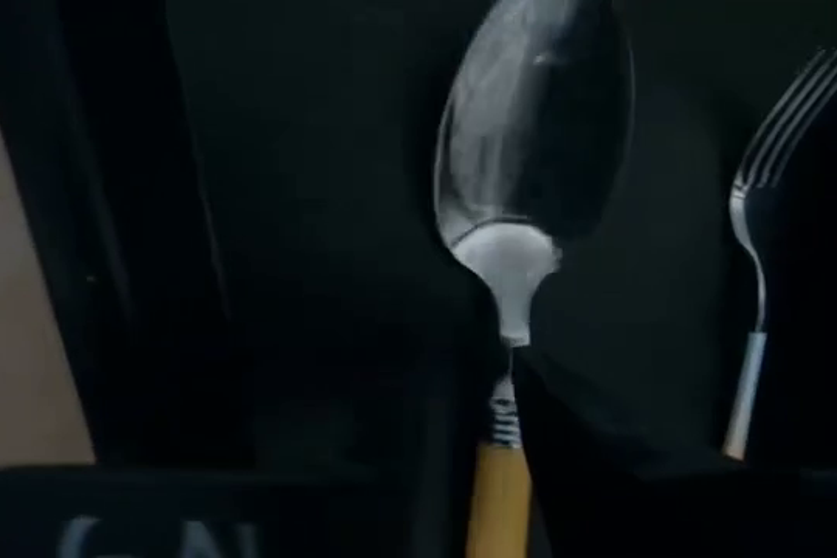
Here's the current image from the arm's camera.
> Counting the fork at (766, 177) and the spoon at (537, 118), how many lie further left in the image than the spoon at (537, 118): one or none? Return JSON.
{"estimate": "none"}
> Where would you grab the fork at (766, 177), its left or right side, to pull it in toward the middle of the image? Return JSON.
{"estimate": "left"}
